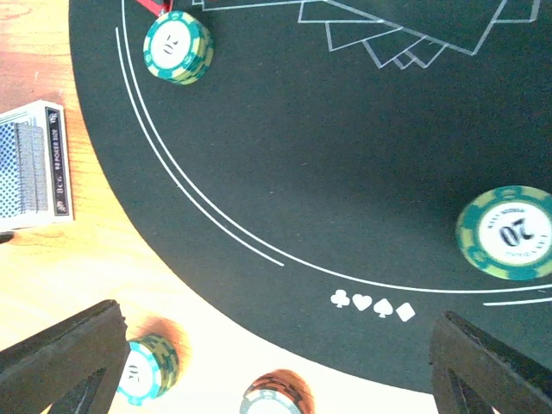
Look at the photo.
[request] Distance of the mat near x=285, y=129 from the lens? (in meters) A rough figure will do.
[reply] 0.19 m
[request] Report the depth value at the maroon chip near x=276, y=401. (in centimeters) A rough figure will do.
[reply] 18 cm
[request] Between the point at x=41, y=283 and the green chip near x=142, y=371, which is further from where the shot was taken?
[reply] the point at x=41, y=283
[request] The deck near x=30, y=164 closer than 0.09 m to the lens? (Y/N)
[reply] N
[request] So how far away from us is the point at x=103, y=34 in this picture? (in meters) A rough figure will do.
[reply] 0.24 m
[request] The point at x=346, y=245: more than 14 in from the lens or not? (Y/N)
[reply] N
